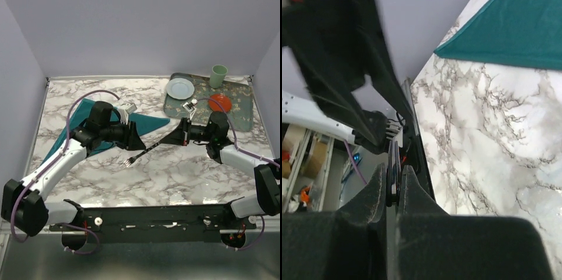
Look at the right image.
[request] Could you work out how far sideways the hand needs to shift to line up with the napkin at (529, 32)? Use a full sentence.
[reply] The TCP must translate sideways to align with the napkin at (529, 32), by 208 millimeters right.
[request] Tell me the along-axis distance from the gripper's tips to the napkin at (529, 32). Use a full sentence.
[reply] Only counting the approach direction, the napkin at (529, 32) is forward of the fingertip plane by 293 millimeters.
